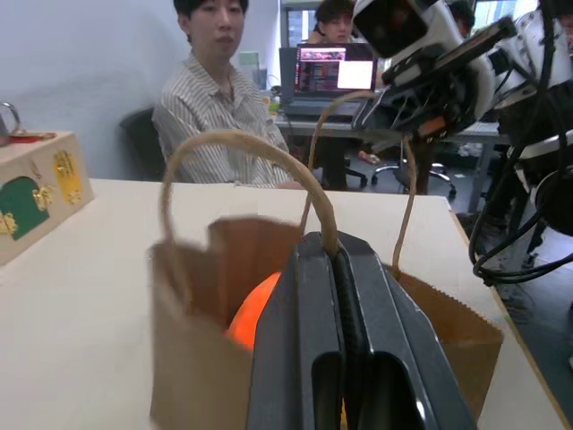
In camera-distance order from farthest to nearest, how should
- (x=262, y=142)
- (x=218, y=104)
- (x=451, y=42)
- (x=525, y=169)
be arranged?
1. (x=218, y=104)
2. (x=525, y=169)
3. (x=451, y=42)
4. (x=262, y=142)

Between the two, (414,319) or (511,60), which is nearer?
(414,319)

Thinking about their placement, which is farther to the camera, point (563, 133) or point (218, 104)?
point (218, 104)

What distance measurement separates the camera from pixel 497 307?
1.332ft

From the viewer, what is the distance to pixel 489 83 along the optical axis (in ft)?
0.796

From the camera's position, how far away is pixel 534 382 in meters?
0.324

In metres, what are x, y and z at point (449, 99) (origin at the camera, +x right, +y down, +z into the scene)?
(0.115, -0.081, 0.244)

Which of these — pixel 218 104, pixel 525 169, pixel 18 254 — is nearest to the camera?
pixel 525 169

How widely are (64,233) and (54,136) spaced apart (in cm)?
16.8

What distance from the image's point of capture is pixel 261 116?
3.667ft

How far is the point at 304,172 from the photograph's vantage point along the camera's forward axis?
9.2 centimetres

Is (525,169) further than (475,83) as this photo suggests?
Yes

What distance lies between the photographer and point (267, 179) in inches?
42.38

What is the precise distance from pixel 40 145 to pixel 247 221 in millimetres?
468

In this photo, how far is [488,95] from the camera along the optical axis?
0.805 ft

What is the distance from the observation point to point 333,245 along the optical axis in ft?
0.268

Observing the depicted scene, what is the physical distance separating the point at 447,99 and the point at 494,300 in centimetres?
28.4

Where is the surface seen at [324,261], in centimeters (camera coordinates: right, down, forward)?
(0.8, 1.0, 7.6)

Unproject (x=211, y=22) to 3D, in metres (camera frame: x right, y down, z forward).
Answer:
(-0.191, -0.502, 0.908)

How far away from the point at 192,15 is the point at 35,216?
655 millimetres

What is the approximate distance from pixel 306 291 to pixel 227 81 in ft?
3.462

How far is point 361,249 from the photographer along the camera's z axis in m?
0.079

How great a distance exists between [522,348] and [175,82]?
949mm
